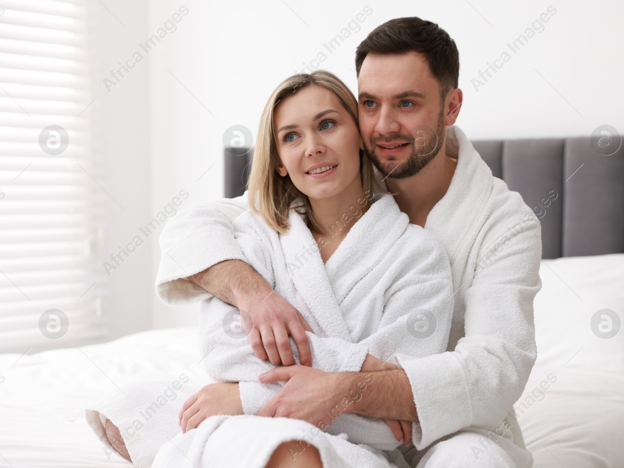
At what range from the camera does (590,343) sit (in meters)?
1.91

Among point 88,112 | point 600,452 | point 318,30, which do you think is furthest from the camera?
point 88,112

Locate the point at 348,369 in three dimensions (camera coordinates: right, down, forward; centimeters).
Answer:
(7, 25, 116)

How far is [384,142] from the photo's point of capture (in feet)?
4.78

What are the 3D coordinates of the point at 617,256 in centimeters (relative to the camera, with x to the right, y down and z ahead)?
(101, 8, 204)

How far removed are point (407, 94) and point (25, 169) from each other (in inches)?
99.1

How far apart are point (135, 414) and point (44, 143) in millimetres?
2537

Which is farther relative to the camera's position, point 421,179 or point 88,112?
point 88,112

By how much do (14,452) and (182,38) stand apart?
9.32 ft

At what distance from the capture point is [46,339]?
3.49 meters

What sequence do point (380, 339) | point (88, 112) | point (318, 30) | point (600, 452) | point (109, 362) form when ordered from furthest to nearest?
point (88, 112) > point (318, 30) > point (109, 362) > point (600, 452) > point (380, 339)

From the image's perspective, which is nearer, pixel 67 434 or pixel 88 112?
pixel 67 434

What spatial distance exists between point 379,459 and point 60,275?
2852 mm

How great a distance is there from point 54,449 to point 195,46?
2.72 m

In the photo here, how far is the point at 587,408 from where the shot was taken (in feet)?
5.21

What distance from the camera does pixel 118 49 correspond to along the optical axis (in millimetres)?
3690

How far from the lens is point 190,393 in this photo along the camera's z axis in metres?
1.32

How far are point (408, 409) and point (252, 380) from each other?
299mm

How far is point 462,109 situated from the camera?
2.56m

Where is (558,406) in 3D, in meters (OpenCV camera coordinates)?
(0.65, 0.46, 1.63)

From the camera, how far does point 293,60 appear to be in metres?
3.12

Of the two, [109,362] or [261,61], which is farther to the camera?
[261,61]

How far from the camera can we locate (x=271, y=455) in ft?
3.16
